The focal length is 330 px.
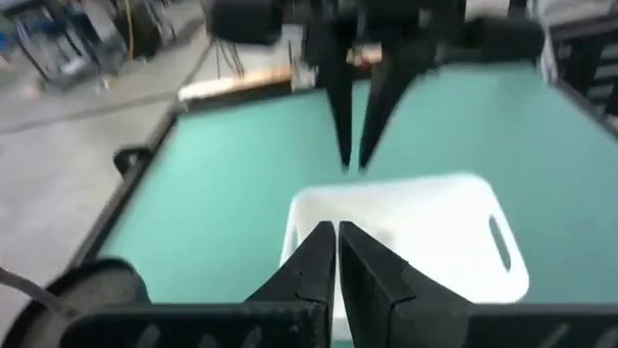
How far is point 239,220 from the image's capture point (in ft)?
1.510

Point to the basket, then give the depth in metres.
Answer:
(425, 226), 0.367 metres

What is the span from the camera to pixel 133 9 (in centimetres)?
415.5

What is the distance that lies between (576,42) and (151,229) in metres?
0.803

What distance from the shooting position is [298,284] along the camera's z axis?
64mm

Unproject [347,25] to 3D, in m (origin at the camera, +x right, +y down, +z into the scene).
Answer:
(0.021, -0.083, 0.184)

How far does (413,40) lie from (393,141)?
33.6 centimetres

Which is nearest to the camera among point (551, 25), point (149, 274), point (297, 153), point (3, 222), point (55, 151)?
point (149, 274)

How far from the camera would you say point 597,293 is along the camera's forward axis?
0.289 m

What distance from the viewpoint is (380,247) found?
0.275 feet

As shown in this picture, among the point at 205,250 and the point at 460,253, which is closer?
the point at 460,253

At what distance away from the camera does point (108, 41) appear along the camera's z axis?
4185 mm

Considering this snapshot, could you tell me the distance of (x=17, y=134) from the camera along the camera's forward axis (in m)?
3.264

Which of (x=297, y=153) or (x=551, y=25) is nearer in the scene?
(x=297, y=153)

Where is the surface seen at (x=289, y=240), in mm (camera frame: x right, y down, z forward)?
(-20, 66, 327)

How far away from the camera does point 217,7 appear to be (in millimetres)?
167

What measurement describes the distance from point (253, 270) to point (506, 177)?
332mm

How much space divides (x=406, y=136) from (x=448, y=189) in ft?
0.659
